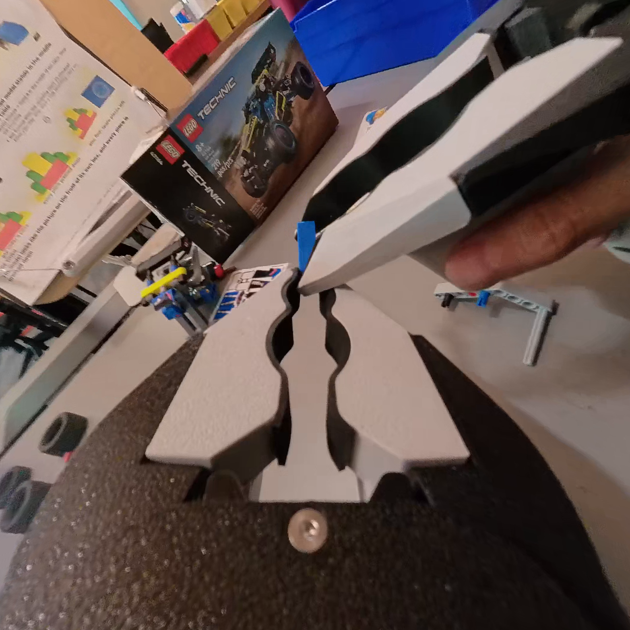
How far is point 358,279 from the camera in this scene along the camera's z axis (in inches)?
10.47

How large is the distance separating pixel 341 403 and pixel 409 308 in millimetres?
163

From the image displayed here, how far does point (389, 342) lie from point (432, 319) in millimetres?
131

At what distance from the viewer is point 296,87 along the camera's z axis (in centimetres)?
38.2

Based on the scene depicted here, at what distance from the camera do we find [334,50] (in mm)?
480

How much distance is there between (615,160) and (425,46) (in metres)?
0.434

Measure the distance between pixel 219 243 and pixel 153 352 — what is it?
0.150 meters

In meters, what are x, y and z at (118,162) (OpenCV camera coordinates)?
(-0.237, -0.186, 0.386)

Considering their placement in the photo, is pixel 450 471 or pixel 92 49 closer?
pixel 450 471

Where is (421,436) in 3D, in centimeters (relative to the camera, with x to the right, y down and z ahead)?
(2.2, 2.5, 6.9)

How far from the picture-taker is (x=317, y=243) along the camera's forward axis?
114mm

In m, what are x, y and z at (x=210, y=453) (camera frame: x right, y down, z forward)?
(-0.021, 0.027, 0.065)

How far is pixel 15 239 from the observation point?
0.365m

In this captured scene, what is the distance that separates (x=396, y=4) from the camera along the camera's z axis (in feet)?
1.219

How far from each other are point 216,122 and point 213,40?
162.6 centimetres

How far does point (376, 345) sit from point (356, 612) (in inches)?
2.34

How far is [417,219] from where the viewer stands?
90 mm

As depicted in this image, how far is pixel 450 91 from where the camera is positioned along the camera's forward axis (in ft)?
0.362

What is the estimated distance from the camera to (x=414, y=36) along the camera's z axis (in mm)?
394

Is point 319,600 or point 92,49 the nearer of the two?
point 319,600
